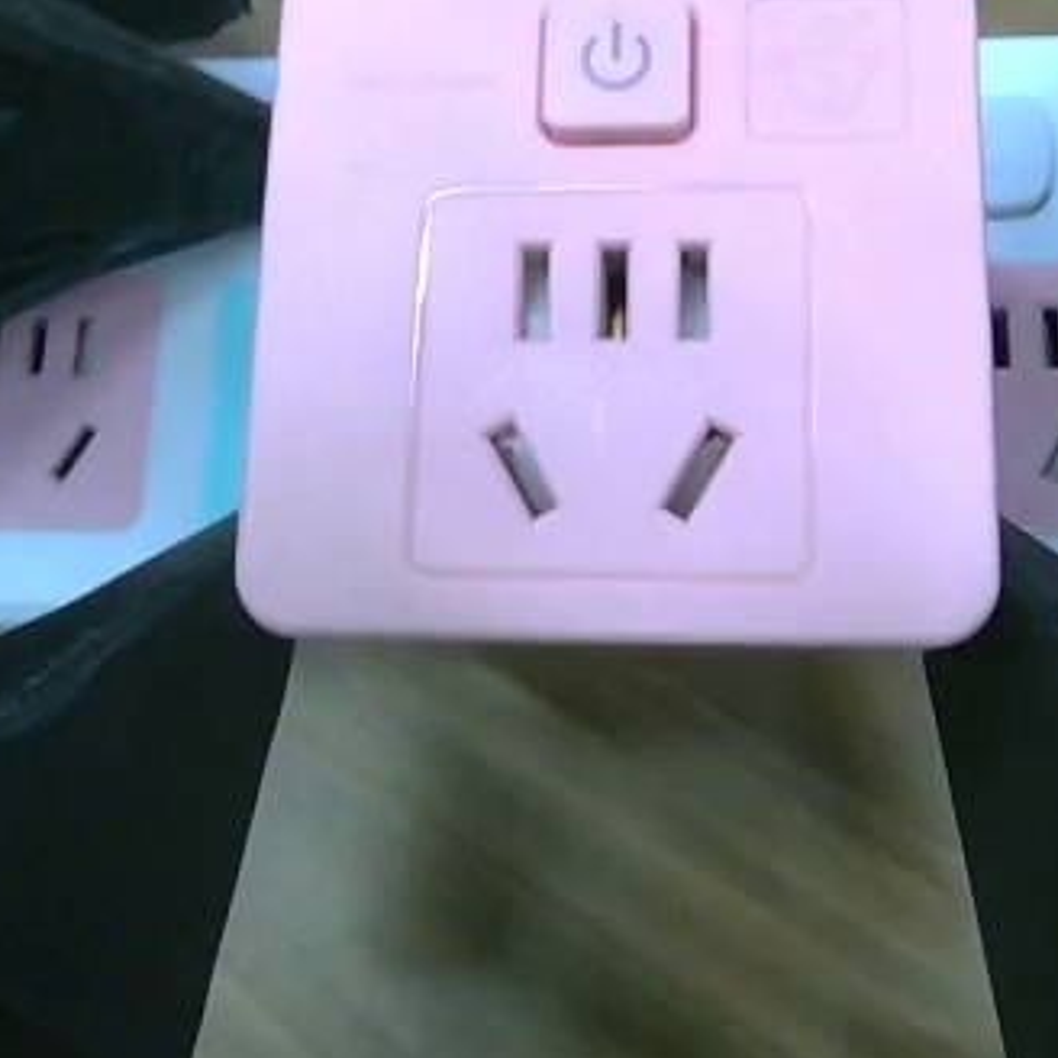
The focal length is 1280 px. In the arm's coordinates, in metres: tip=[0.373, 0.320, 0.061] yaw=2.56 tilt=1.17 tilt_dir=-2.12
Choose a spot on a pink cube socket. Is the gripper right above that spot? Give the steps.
Pink cube socket: pixel (624, 324)
Where the gripper would land: (603, 528)
Gap right in the picture ≈ 0.009 m
Gap up in the picture ≈ 0.007 m
Picture right, in the arm's axes = (cos(yaw), sin(yaw)) = (cos(2.56), sin(2.56)) = (-0.836, 0.549)
Picture up, in the arm's axes = (-sin(yaw), cos(yaw)) = (-0.549, -0.836)
Move = gap right × picture right + gap up × picture up = 0.009 × (-0.836, 0.549) + 0.007 × (-0.549, -0.836) = (-0.011, -0.001) m
Goal = tip + move = (0.373, 0.320) + (-0.011, -0.001) = (0.362, 0.319) m
Length of the move = √((-0.011)² + (-0.001)²) = 0.011 m
Lined up (within 0.02 m)? 0.011 < 0.02, so yes
